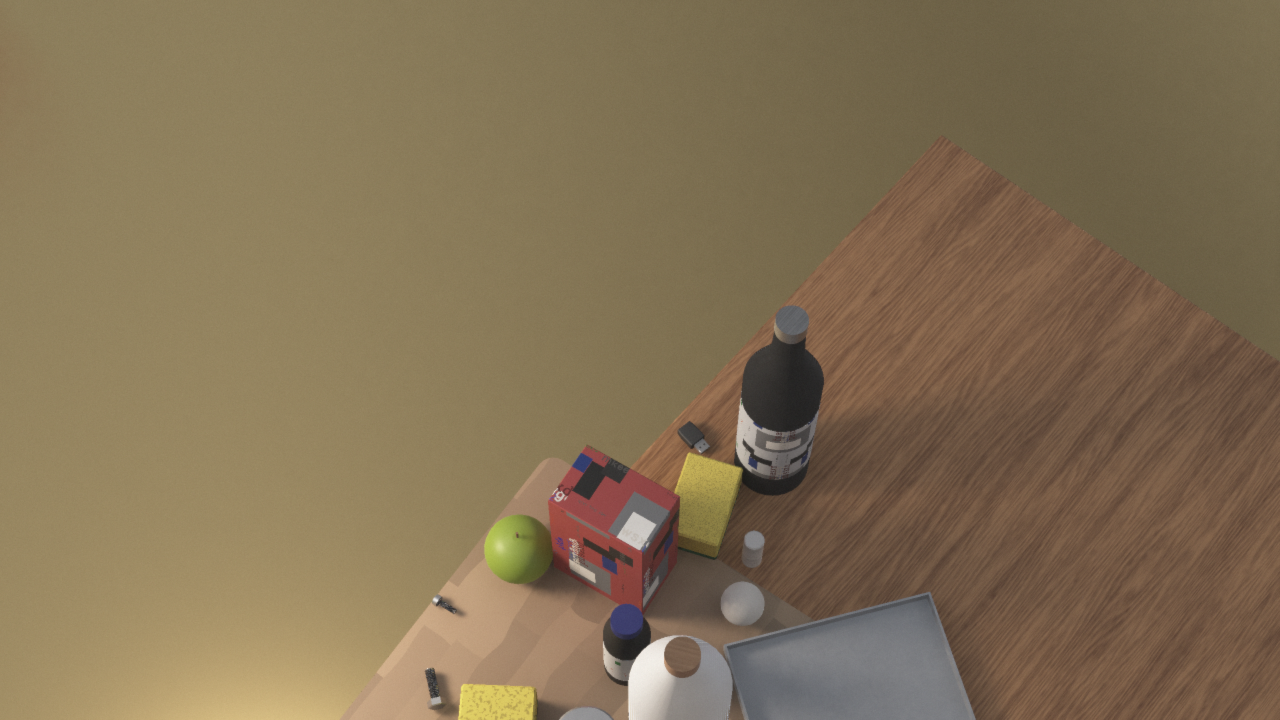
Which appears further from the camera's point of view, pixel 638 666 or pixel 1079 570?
pixel 1079 570

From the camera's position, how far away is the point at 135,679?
2.56 m

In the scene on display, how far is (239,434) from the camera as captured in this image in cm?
272.2

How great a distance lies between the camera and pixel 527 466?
106.34 inches

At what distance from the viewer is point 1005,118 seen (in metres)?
2.97

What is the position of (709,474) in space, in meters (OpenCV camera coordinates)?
(0.069, 0.114, 1.969)

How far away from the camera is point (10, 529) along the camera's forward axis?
8.713 feet

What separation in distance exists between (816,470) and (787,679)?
8.89 inches

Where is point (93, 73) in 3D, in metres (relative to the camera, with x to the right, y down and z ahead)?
(-0.830, -0.435, 3.001)

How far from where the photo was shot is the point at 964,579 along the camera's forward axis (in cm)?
196.0

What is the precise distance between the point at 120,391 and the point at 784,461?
119.5 centimetres

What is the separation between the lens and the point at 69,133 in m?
2.95

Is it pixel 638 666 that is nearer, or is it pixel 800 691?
pixel 638 666

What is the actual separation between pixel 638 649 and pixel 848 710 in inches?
8.74

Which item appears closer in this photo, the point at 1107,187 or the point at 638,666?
the point at 638,666

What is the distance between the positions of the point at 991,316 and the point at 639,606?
504 mm

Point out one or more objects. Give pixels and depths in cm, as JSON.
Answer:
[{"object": "cylinder", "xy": [752, 549], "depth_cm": 192.2}, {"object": "ball", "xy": [742, 603], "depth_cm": 190.4}]

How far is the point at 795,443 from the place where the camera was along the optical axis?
74.74 inches
